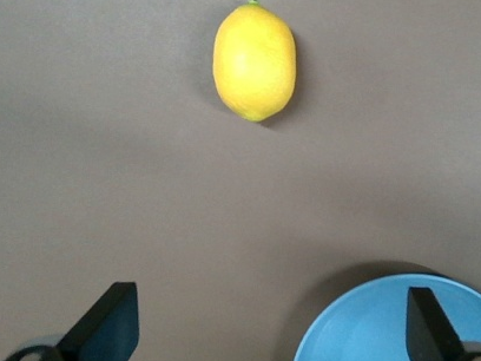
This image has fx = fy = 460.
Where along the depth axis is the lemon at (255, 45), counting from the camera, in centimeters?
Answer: 31.0 centimeters
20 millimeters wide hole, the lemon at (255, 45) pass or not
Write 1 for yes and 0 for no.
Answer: 0
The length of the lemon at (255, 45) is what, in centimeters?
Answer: 8.8 centimeters
